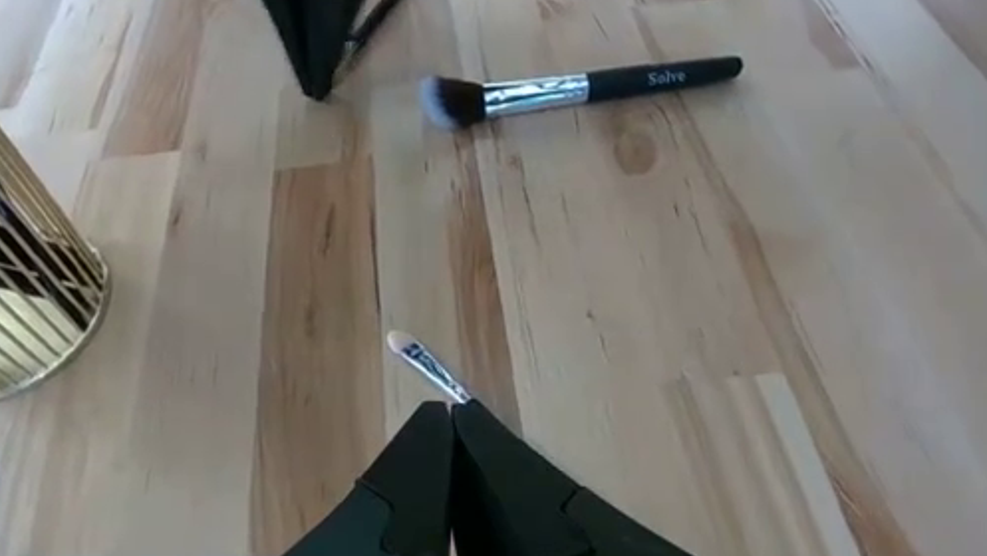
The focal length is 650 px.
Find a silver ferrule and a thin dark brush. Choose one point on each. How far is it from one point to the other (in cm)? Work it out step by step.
Silver ferrule: at (529, 94), depth ≈ 27.8 cm
Thin dark brush: at (449, 94), depth ≈ 27.6 cm
Offset in the image plane ≈ 3.5 cm
Depth offset = 27.8 - 27.6 = 0.2 cm
Straight-line distance = √(offset in the image plane² + depth offset²) = √(3.5² + 0.2²) = 3.5 cm
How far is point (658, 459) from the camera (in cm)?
19.5
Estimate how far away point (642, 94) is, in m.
0.281
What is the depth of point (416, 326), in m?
0.229
